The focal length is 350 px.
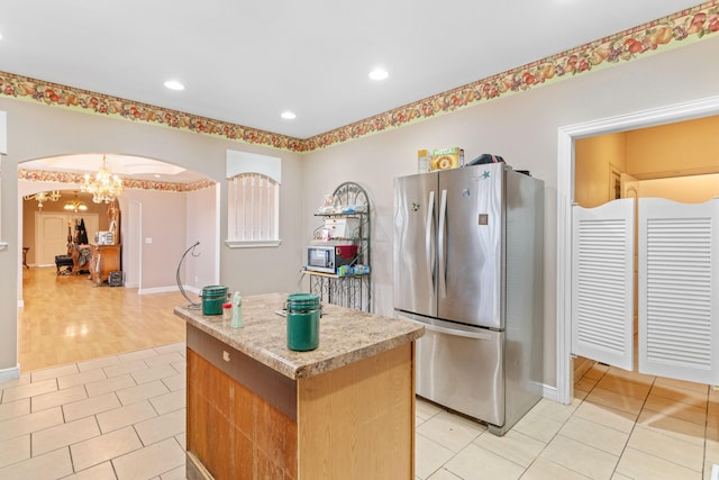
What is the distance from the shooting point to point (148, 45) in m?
2.57

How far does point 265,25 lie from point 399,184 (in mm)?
1526

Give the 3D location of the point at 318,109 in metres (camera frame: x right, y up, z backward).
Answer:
(-0.46, 1.45, -3.89)

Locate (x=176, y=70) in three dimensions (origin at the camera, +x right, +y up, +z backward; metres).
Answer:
(-1.55, 1.44, -2.96)

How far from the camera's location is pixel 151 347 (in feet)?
13.7

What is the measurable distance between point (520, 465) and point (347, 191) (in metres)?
3.32

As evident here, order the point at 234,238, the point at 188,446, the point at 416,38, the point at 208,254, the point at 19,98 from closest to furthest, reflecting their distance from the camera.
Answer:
1. the point at 188,446
2. the point at 416,38
3. the point at 19,98
4. the point at 234,238
5. the point at 208,254

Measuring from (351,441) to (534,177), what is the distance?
8.11ft

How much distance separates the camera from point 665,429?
243cm

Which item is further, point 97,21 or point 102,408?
point 102,408

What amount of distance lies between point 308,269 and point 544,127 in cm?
284

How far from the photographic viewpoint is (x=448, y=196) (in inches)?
103

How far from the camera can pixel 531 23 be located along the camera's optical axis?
2297 mm

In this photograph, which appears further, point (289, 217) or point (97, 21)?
point (289, 217)

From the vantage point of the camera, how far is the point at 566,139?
2707 mm

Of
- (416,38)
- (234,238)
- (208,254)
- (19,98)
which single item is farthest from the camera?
(208,254)

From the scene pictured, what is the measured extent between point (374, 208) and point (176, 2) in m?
2.65

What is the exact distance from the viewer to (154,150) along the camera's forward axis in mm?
3840

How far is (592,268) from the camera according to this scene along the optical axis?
2648 millimetres

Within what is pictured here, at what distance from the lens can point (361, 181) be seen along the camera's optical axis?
14.2 feet

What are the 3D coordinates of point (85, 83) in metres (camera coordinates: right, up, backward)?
(-2.53, 1.45, -3.23)

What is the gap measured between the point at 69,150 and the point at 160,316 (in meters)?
3.17

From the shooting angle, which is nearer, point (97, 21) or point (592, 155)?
point (97, 21)
